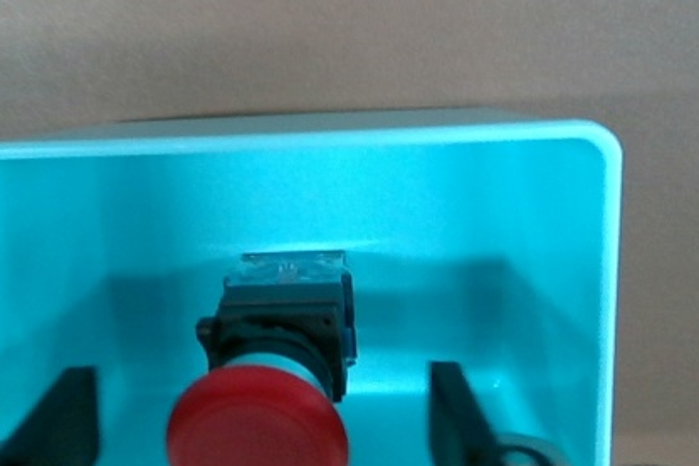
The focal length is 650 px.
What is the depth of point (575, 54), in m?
0.190
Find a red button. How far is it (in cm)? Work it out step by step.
Pixel: (257, 448)
Edge pixels: (168, 448), (346, 448)
Apparent span = 346 − 168 = 178 px
True span ≈ 3.7 cm
Distance from the camera = focal length × true span / apparent span = 650 × 3.7 / 178 = 13.5 cm
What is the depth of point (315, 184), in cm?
20.4
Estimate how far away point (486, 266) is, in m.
0.203
